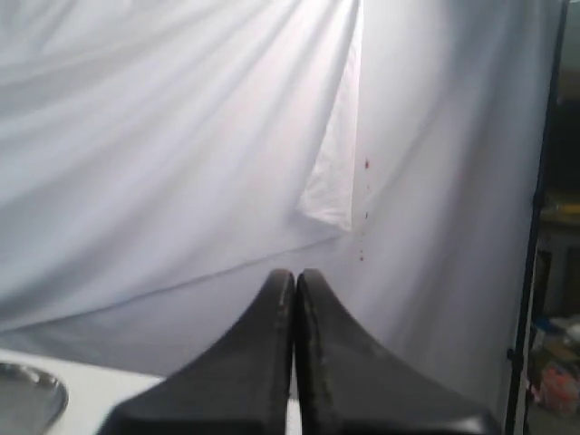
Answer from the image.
Taking 2 meters as the threshold, is the surface at (539, 161) beyond it from the camera?
No
Determine the distance from the surface at (413, 236) to the surface at (539, 161). Measure in m. Digits only.
0.40
Please tell me the depth of the surface at (296, 191) as seen from the camera. Measure in m. Digits only.
1.23
What depth would a depth sensor at the camera report for the surface at (413, 236)? Measure in m. Digits only.
1.26
